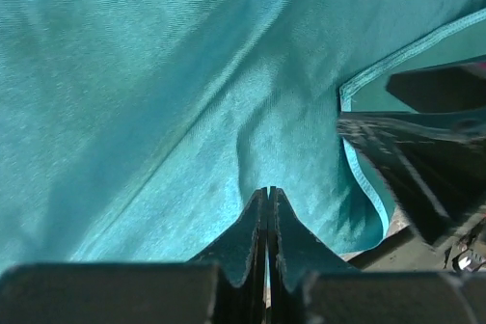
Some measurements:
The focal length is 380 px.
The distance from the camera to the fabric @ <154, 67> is 154 mm.
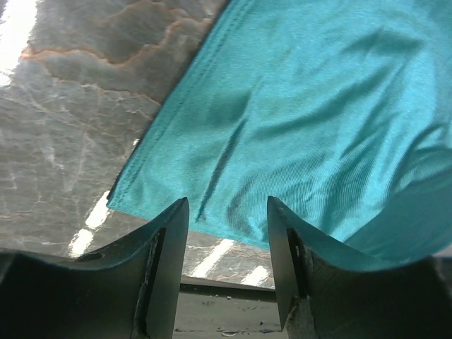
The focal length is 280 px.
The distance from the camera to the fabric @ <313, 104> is 177 mm.
